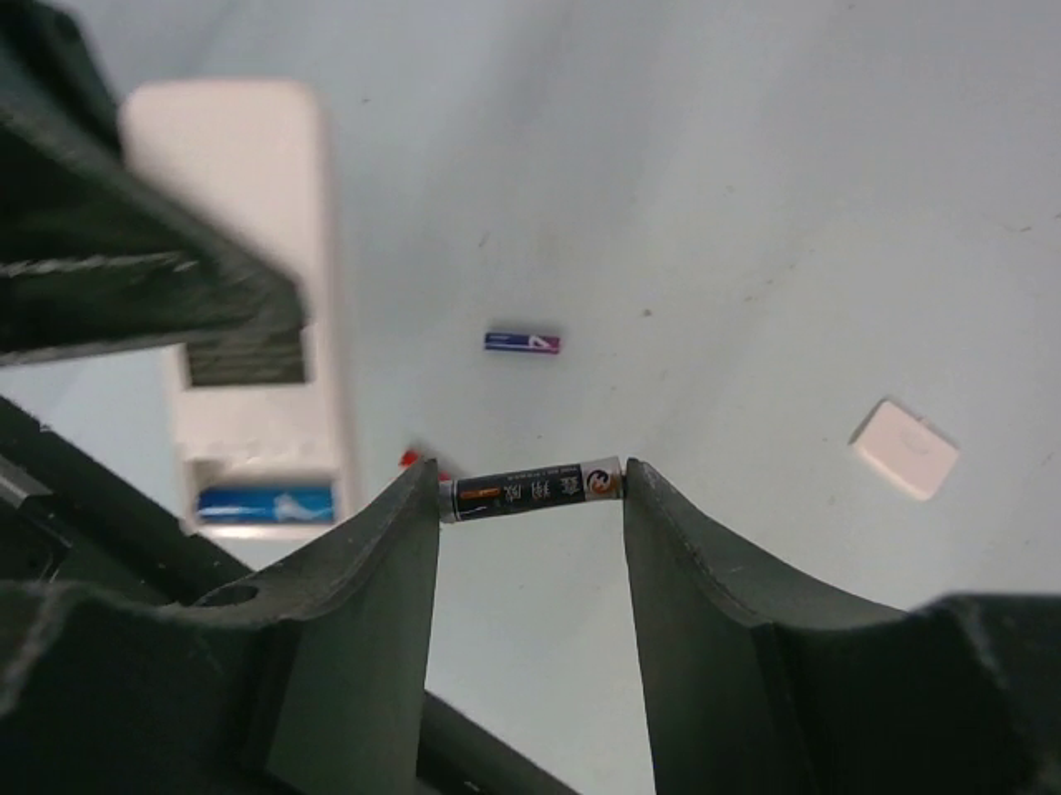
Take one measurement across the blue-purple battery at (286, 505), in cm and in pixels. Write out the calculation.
Physical size: about 4.3 cm
Edges: (198, 505), (334, 505)
Size in the image = 334 - 198 = 136 px
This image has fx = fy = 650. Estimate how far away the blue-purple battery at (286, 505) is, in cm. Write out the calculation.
Depth = focal length * physical size / size in the image = 650 * 4.3 / 136 = 20.6 cm
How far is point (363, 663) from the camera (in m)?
0.081
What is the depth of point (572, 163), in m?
0.380
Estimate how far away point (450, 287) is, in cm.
38.0
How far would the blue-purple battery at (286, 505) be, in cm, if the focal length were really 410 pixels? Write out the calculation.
Depth = focal length * physical size / size in the image = 410 * 4.3 / 136 = 13.0 cm
